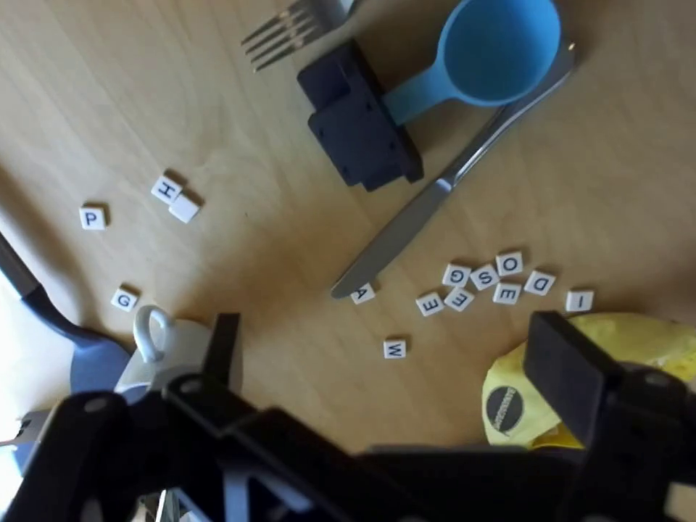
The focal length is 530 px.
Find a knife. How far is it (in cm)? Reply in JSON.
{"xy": [395, 236], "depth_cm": 41.5}
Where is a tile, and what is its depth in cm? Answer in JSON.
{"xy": [540, 281], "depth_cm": 42.7}
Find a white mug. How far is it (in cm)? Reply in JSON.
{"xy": [170, 354], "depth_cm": 41.2}
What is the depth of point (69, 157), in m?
0.408
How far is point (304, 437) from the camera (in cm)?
9.1
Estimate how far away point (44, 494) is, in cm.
8.4
